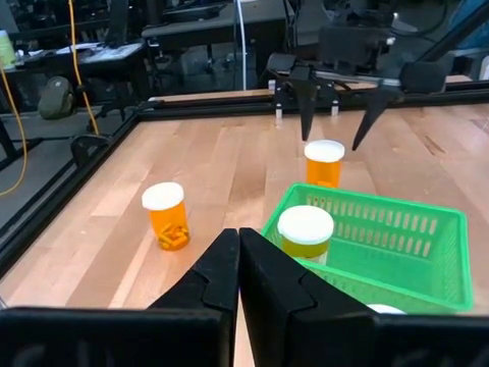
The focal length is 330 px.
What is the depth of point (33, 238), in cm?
42.1
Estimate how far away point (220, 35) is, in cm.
99.7
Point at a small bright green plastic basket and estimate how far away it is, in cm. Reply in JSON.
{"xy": [397, 255], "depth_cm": 32.3}
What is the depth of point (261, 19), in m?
0.944
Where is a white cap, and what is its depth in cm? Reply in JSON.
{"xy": [305, 225], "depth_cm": 28.0}
